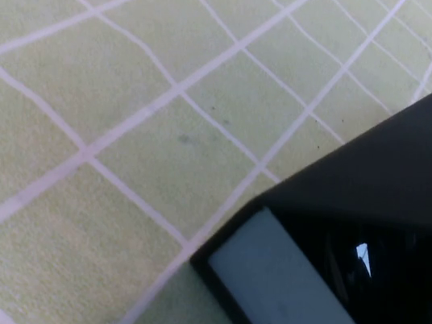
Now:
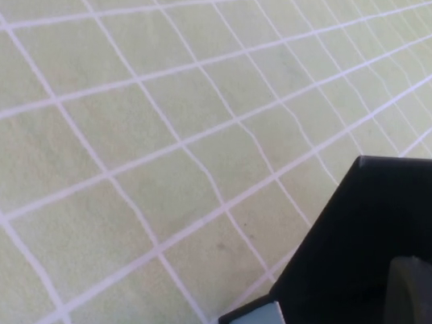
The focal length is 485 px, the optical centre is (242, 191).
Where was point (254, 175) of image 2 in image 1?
[211, 45]
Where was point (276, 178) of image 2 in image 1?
[243, 48]
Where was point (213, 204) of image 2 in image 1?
[160, 85]
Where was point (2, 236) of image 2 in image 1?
out of view
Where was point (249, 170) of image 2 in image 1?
[203, 40]
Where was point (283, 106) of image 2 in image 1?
out of view
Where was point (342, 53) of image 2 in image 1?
out of view
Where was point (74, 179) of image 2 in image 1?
out of view
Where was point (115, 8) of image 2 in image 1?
out of view
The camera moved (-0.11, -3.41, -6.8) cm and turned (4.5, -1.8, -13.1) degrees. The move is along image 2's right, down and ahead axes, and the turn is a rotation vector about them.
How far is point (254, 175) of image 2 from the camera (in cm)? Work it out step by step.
Same point in image 1: (211, 45)
Lens distortion: small
With the camera's turn undone = (211, 45) rotated by (-4.5, 1.8, 13.1) degrees = (256, 84)
Disparity in y = 84 − 175 = -91 px
Pixels from centre = 84 − 191 = -107 px
Depth = (focal length × move down − pixels from centre × move ahead) / disparity = (485 × (-3.41) − (-107) × (-6.8)) / (-91) = (-1653.85 − 727.6) / (-91) = -2381.45 / (-91) = 26.2 cm
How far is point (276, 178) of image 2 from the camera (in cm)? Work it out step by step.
Same point in image 1: (243, 48)
Lens distortion: small
With the camera's turn undone = (243, 48) rotated by (-4.5, 1.8, 13.1) degrees = (285, 94)
Disparity in y = 94 − 178 = -84 px
Pixels from centre = 94 − 191 = -97 px
Depth = (focal length × move down − pixels from centre × move ahead) / disparity = (485 × (-3.41) − (-97) × (-6.8)) / (-84) = (-1653.85 − 659.6) / (-84) = -2313.45 / (-84) = 27.5 cm
